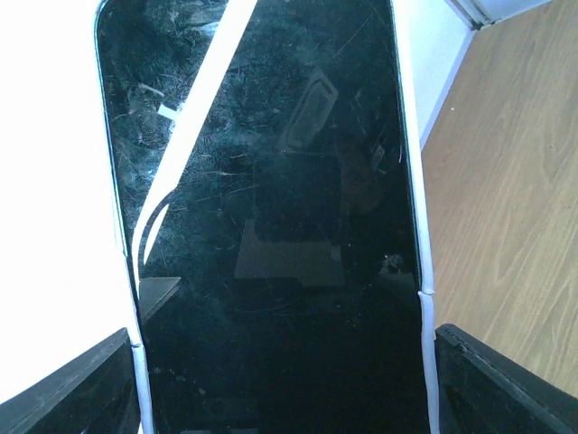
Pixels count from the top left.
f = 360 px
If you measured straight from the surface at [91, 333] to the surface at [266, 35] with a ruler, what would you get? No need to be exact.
roughly 20 in
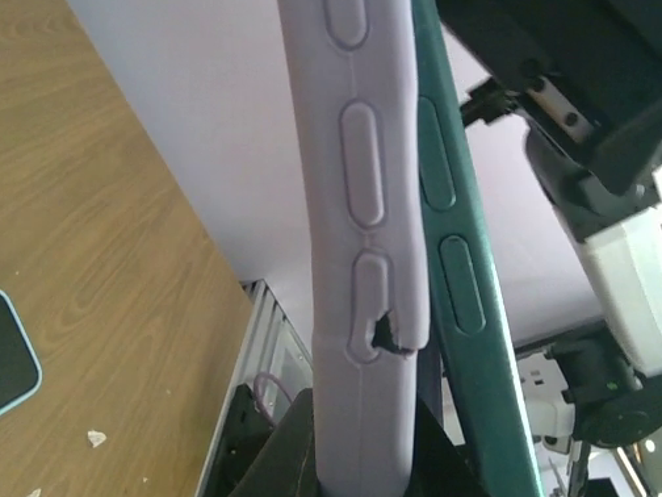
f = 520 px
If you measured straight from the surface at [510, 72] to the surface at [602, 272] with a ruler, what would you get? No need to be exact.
roughly 8 in
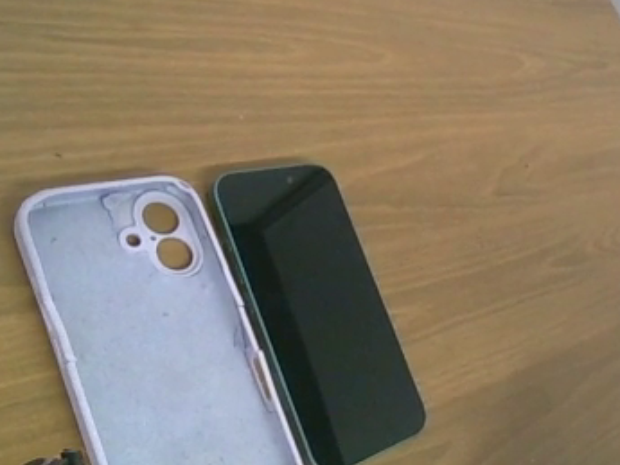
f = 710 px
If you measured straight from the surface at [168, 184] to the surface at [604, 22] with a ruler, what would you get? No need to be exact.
roughly 20 in
